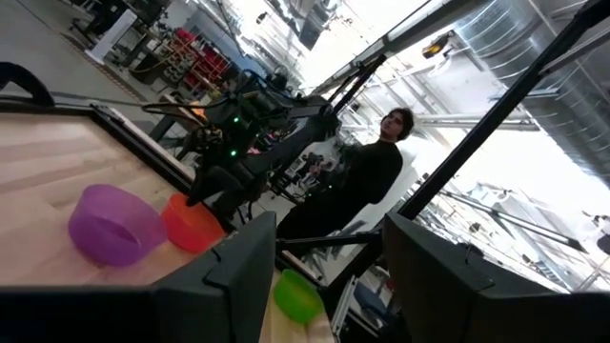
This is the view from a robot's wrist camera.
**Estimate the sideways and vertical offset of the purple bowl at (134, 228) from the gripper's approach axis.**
Left 26.2 centimeters / down 17.1 centimeters

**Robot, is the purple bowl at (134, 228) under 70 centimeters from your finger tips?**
Yes

